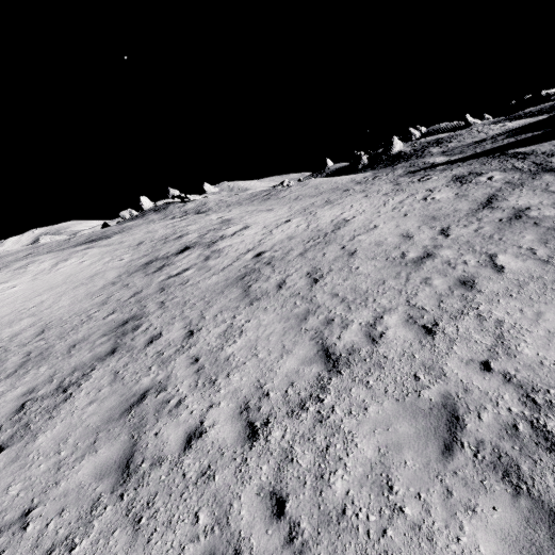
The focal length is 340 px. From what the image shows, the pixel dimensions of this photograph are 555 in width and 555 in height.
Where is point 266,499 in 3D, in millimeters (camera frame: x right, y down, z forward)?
(-147, 2986, 4508)

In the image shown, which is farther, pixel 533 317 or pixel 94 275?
pixel 94 275

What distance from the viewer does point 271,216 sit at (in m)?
22.4

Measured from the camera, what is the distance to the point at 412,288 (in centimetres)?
889

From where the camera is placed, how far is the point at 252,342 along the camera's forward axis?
26.7ft

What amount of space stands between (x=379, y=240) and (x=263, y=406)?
858cm

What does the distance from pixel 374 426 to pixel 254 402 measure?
2.17 meters

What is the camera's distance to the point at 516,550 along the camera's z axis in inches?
139

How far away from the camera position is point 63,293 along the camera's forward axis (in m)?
13.9

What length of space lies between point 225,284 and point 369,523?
885 centimetres

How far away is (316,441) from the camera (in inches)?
205

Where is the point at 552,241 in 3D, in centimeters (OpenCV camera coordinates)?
(751, -98, 962)

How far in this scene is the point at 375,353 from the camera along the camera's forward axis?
683 centimetres

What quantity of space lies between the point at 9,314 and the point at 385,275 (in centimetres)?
1371

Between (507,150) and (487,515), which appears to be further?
(507,150)

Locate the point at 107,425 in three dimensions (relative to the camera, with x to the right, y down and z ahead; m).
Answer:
(-3.33, 2.89, 6.46)

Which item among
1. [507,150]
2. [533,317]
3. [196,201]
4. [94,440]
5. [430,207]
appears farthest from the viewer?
[196,201]

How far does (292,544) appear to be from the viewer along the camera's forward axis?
3.94 m

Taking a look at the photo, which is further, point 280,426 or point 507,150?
point 507,150

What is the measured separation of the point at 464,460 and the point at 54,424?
744cm

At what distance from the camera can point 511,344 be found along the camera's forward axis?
6276 mm

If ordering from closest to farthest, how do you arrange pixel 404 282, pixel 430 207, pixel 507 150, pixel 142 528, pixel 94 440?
pixel 142 528
pixel 94 440
pixel 404 282
pixel 430 207
pixel 507 150

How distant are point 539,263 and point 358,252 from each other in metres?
4.99
